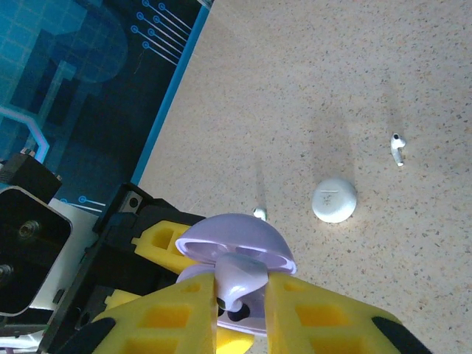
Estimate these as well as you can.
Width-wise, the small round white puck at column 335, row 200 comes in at 46 millimeters.
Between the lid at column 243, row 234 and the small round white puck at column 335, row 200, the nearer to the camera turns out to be the lid.
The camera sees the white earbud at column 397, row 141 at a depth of 282 millimeters.
